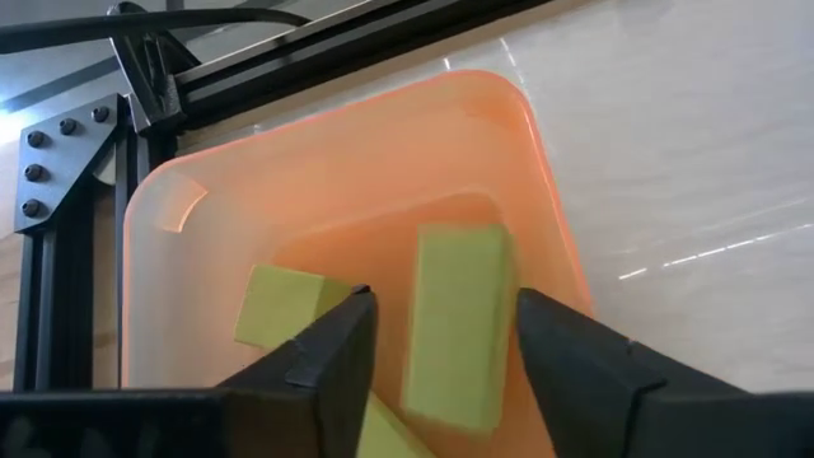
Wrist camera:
**Euclidean distance, fingertips → the black frame rail at pixel x=76, y=153?
A. 219 mm
B. 457 mm**
A.

**What forward advance puts the fingertips level with the light green block at pixel x=457, y=323? Roughly is fine.**
7 mm

**How far above or below the gripper's pointing line is the light green block at pixel x=457, y=323 in the wrist camera image? Roughly is fine.**
down: 10 mm

